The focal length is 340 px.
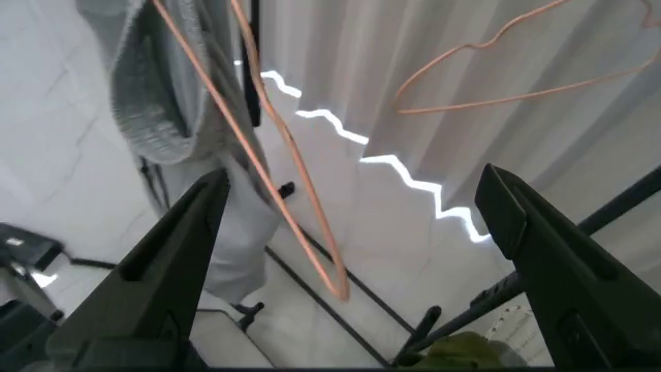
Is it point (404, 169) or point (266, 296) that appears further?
point (404, 169)

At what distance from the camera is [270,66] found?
70.53 inches

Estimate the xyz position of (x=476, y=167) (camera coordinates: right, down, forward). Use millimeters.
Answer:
(545, -68, 1204)

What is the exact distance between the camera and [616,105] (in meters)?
0.855

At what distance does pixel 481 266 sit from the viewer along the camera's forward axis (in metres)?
1.280

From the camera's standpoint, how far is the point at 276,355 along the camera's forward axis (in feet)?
3.367

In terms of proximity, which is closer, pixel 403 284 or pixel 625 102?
pixel 625 102

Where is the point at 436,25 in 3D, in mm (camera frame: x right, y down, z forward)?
(358, -525, 1078)

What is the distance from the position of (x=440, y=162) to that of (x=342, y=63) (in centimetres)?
60.5

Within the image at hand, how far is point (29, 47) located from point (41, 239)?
1.148 metres

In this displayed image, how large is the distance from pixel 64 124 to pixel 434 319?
1.624 metres

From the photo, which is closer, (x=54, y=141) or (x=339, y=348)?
(x=339, y=348)

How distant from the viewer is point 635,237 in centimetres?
100.5

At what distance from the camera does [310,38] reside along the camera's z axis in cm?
138.4

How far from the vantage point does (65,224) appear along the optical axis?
1114 millimetres

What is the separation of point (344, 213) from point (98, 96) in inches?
47.54

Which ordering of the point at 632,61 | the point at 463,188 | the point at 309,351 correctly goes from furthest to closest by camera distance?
the point at 463,188
the point at 309,351
the point at 632,61

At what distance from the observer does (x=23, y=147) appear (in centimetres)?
126.8

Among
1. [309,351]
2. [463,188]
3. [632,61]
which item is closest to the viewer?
[632,61]

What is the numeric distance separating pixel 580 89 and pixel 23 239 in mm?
1687

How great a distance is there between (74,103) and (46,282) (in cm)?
81.5

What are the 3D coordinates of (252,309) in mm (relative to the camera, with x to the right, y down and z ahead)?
(-232, 385, 1043)

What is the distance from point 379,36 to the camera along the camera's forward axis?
1240 mm
